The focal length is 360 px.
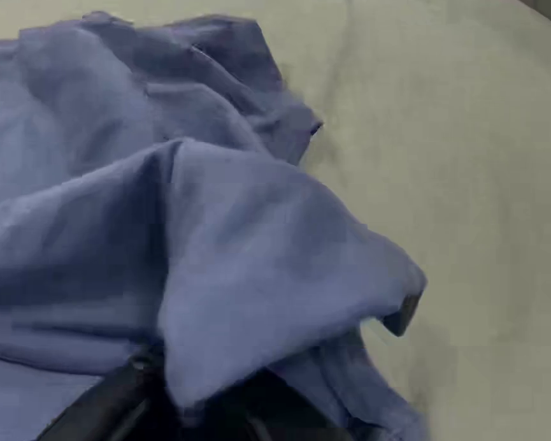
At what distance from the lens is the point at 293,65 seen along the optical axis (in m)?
0.28

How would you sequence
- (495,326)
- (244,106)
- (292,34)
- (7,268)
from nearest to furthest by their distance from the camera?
1. (7,268)
2. (495,326)
3. (244,106)
4. (292,34)

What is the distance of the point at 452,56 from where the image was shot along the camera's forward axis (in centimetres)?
33.4

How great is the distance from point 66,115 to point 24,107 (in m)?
0.04

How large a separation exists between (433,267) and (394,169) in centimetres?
6.5

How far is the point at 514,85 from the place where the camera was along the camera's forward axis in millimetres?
311

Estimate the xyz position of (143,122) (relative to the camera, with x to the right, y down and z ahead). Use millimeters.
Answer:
(-64, -48, 164)

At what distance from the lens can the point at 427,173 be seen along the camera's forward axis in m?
0.20

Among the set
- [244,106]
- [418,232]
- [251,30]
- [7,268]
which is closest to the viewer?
[7,268]

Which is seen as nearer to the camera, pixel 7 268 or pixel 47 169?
pixel 7 268

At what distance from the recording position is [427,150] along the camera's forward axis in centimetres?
21.8

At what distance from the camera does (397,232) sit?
173 millimetres

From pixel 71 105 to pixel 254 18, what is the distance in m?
0.25

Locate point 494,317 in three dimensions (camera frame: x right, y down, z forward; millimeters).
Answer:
(101, 45, 146)

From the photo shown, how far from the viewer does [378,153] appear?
0.21m

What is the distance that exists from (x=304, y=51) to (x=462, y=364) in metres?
0.27

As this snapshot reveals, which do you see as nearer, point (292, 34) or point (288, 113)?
point (288, 113)

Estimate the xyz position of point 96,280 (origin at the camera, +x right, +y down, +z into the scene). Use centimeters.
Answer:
(-6.4, 2.3, 12.0)

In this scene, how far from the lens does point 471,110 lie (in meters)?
0.26

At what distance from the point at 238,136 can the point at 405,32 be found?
12.36 inches

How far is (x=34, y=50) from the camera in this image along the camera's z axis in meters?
0.20

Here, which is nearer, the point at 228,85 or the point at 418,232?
the point at 418,232

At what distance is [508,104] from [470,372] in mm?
258
